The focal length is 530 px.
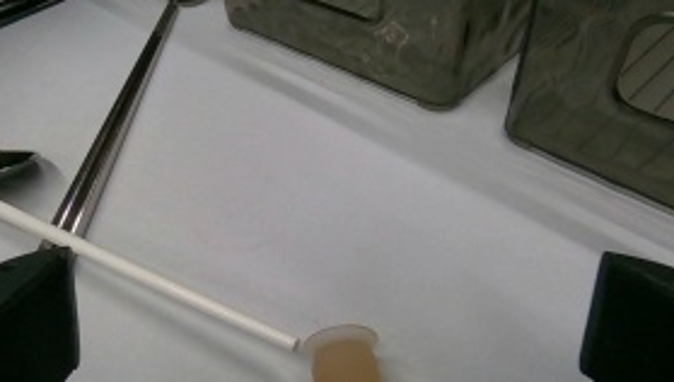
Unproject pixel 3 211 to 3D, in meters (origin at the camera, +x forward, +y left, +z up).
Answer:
(0.201, 0.137, -0.008)

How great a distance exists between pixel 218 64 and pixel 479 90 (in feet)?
0.428

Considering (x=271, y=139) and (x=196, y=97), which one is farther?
(x=196, y=97)

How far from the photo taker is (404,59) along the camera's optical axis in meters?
0.228

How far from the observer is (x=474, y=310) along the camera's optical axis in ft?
0.538

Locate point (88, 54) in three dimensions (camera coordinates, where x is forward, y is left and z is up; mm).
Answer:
(295, 145, 80)

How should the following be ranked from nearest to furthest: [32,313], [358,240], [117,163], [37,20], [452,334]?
1. [32,313]
2. [452,334]
3. [358,240]
4. [117,163]
5. [37,20]

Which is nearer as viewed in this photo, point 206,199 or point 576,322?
point 576,322

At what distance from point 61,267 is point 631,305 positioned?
0.088m

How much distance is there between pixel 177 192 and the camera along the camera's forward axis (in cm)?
20.8

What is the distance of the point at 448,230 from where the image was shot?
0.612 ft

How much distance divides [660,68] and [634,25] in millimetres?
92

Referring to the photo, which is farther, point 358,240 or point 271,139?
point 271,139

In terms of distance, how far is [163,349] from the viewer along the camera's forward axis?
158mm

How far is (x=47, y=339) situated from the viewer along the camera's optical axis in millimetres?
73

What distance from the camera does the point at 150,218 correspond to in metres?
0.199

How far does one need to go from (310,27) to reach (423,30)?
6.4 cm

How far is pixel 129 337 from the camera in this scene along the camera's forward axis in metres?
0.161

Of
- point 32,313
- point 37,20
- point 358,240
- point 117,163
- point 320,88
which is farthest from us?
point 37,20

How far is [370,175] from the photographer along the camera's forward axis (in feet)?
0.684

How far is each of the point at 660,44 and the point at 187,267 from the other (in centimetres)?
22.7

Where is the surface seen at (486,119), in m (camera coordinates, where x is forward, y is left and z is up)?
(0.228, -0.061, 0.029)

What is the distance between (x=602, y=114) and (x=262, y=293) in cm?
12.7
